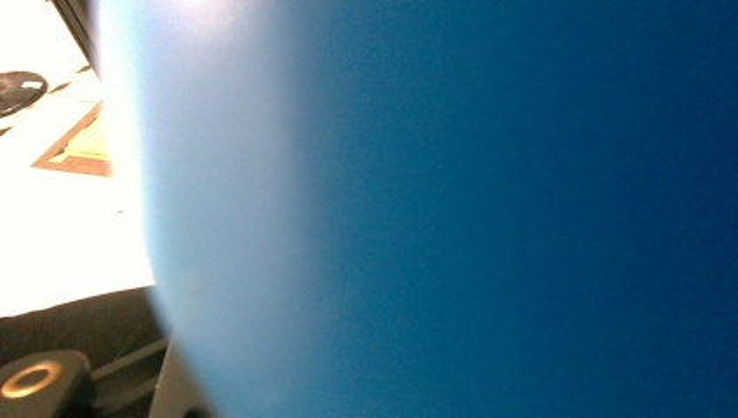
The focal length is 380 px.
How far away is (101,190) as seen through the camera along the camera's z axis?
147.0 centimetres

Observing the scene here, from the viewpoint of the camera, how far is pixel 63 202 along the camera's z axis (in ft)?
4.68

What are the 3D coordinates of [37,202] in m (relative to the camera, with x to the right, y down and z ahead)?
(-1.257, -0.021, 1.426)

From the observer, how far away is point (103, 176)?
1530mm

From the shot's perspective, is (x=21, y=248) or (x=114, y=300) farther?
(x=21, y=248)

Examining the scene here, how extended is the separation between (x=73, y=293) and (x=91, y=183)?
54.2 centimetres

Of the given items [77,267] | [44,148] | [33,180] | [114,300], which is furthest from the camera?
[44,148]

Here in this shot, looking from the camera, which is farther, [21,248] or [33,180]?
[33,180]

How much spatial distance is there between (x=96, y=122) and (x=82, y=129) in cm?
7.2

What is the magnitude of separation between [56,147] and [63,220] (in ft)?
1.70

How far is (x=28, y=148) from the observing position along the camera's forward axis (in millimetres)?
1666

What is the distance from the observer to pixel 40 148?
1.66m

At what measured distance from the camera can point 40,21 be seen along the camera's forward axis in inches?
102.69

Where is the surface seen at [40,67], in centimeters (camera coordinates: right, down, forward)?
(-195.4, -84.3, 224.4)

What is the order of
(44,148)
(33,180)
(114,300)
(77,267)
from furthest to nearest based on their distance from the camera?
(44,148), (33,180), (77,267), (114,300)

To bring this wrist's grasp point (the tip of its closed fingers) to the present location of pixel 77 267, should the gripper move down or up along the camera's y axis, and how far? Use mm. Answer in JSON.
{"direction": "down", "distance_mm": 185}

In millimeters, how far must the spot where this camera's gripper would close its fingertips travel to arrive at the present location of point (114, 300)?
409

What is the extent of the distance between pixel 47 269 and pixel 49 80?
58.68 inches

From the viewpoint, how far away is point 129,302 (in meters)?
0.40

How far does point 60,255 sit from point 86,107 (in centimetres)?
101.5

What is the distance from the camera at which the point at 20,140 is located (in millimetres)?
1708

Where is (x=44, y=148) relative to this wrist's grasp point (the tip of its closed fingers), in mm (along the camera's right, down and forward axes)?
(-1443, -270, 1550)

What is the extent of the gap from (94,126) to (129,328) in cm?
183.6

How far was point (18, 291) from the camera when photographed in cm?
114.9

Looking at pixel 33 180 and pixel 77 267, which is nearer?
pixel 77 267

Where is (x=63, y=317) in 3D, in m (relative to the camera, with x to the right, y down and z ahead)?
(-0.312, 0.112, 0.384)
